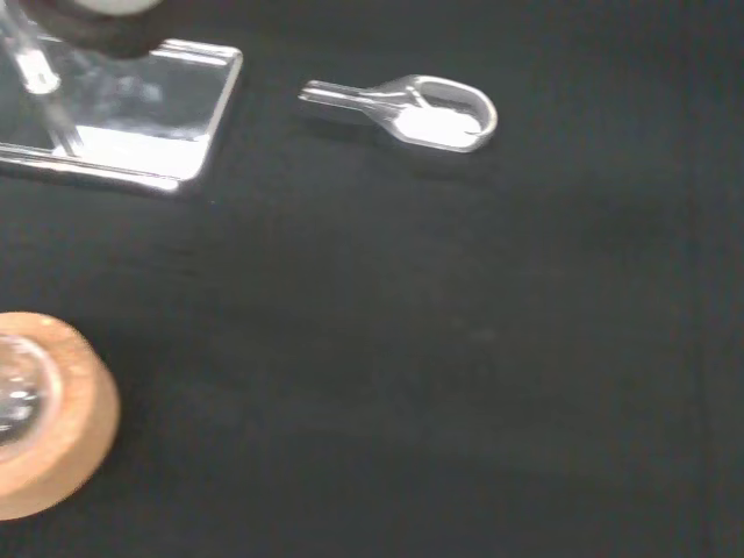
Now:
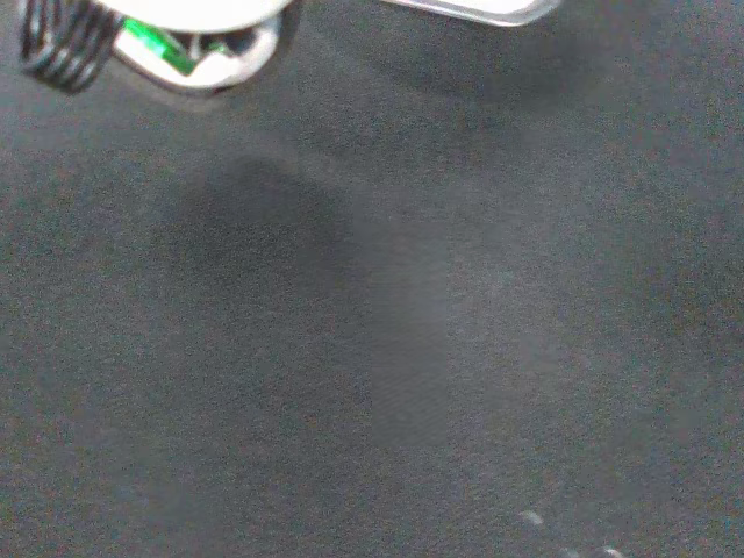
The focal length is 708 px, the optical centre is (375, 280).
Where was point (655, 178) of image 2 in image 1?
[523, 208]
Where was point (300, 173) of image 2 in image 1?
[382, 209]
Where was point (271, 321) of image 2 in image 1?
[372, 261]
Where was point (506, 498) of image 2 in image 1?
[453, 317]
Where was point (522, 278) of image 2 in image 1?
[465, 246]
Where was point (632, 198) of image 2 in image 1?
[513, 216]
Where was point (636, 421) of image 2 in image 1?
[504, 295]
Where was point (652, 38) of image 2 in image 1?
[531, 150]
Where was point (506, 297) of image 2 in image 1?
[459, 253]
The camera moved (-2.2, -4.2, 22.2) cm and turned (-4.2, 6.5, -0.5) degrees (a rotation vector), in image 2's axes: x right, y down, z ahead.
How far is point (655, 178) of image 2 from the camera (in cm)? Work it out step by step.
Match in image 1: (523, 208)
Lens distortion: small
Corrected for the turn = (523, 208) rotated by (4.2, -6.5, 0.5) degrees = (443, 158)
Shift in x = 443 - 655 = -212 px
Pixels from centre = 443 - 375 = 68 px
Depth = (focal length * move right - pixels from centre * move ahead) / shift = (708 * (-2.2) - 68 * 22.2) / (-212) = (-1557.6 - 1509.6) / (-212) = -3067.2 / (-212) = 14.5 cm
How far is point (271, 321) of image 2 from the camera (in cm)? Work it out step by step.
Match in image 1: (372, 261)
Lens distortion: small
Corrected for the turn = (372, 261) rotated by (4.2, -6.5, 0.5) degrees = (291, 208)
Shift in y = 208 - 321 = -113 px
Pixels from centre = 208 - 280 = -72 px
Depth = (focal length * move down - pixels from centre * move ahead) / shift = (708 * (-4.2) - (-72) * 22.2) / (-113) = (-2973.6 - (-1598.4)) / (-113) = -1375.2 / (-113) = 12.2 cm
